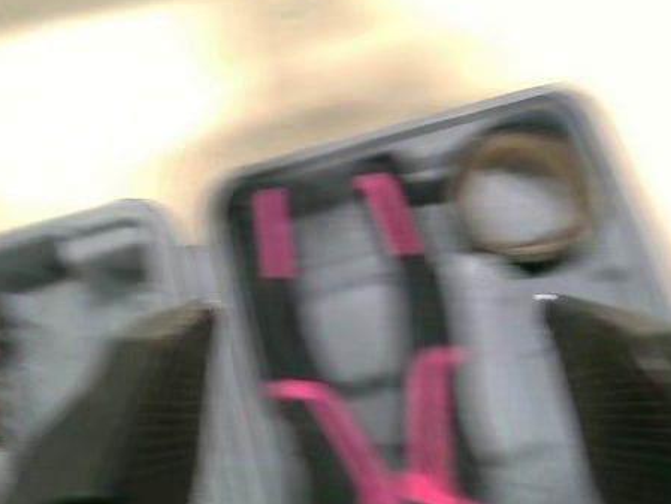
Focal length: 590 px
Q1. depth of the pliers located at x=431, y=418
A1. 15.8 cm

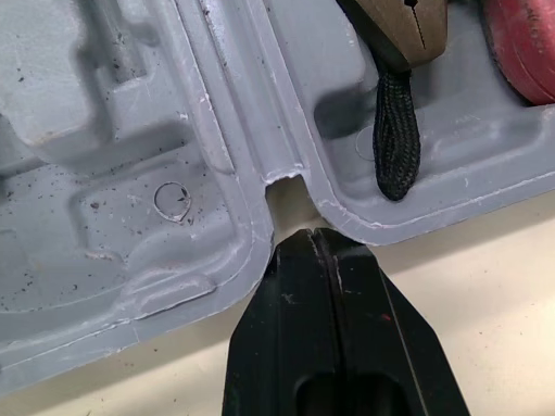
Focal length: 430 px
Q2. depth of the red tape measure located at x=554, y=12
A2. 8.5 cm

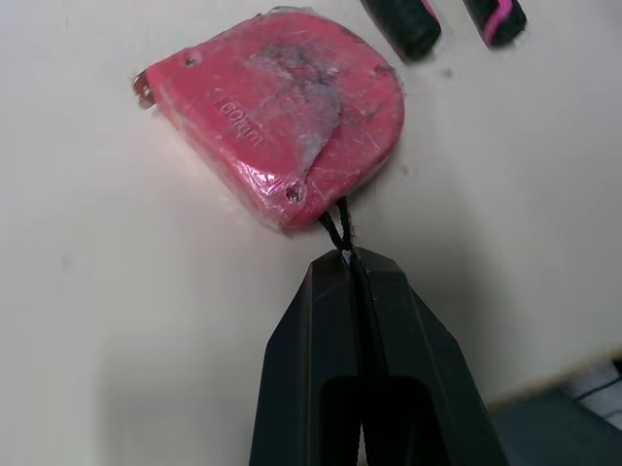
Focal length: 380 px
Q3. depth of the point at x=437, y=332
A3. 6.6 cm

